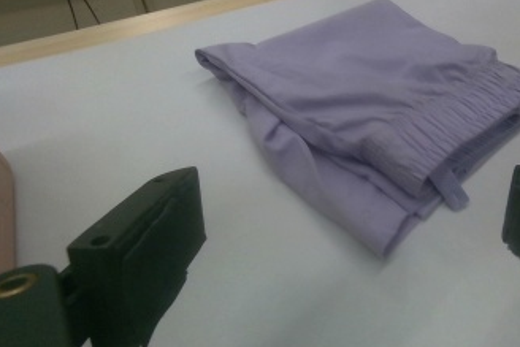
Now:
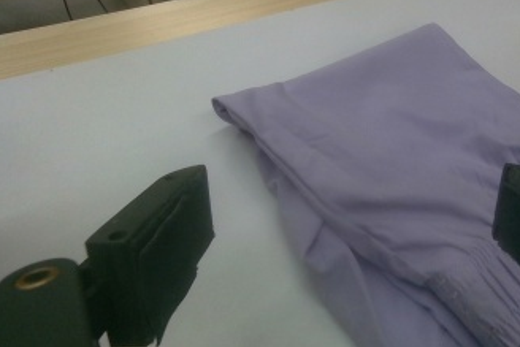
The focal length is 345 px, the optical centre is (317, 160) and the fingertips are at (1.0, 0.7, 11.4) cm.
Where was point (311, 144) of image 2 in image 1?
[272, 71]
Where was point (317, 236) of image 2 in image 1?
[275, 130]
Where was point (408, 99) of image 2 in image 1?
[359, 48]
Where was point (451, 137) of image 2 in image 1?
[392, 69]
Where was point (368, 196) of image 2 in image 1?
[313, 97]
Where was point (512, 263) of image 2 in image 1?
[425, 125]
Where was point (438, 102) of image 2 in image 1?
[385, 49]
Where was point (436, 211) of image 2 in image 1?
[368, 103]
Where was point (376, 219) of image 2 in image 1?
[321, 112]
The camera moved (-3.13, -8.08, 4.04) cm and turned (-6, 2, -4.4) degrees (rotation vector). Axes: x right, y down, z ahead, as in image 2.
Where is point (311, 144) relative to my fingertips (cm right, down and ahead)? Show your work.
In image 1: (272, 71)
Lens distortion: small
Corrected for the turn = (272, 71) rotated by (6, -2, 4.4) degrees = (267, 27)
Parallax in y = 27 - 144 = -117 px
Pixels from centre = 27 - 160 = -133 px
Depth = (focal length * move down - pixels from centre * move ahead) / parallax = (345 * (-8.08) - (-133) * 4.04) / (-117) = (-2787.6 - (-537.32)) / (-117) = -2250.28 / (-117) = 19.2 cm
Right of the camera = (x - centre x) * depth / focal length = (311 - 317) * 19.2 / 345 = -0.3 cm
Down from the camera = (y - centre y) * depth / focal length = (144 - 160) * 19.2 / 345 = -0.9 cm
Offset = (right, down, depth) - fingertips = (-0.3, -0.9, 19.2) - (1.0, 0.7, 11.4) = (-1.3, -1.6, 7.8) cm
Between the fingers? no
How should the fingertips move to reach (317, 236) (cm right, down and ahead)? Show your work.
In image 1: (275, 130)
Lens distortion: small
Corrected for the turn = (275, 130) rotated by (6, -2, 4.4) degrees = (266, 89)
Parallax in y = 89 - 236 = -147 px
Pixels from centre = 89 - 160 = -71 px
Depth = (focal length * move down - pixels from centre * move ahead) / parallax = (345 * (-8.08) - (-71) * 4.04) / (-147) = (-2787.6 - (-286.84)) / (-147) = -2500.76 / (-147) = 17.0 cm
Right of the camera = (x - centre x) * depth / focal length = (317 - 317) * 17.0 / 345 = 0.0 cm
Down from the camera = (y - centre y) * depth / focal length = (236 - 160) * 17.0 / 345 = 3.7 cm
Offset = (right, down, depth) - fingertips = (0.0, 3.7, 17.0) - (1.0, 0.7, 11.4) = (-1.0, 3.0, 5.6) cm
Between the fingers? no
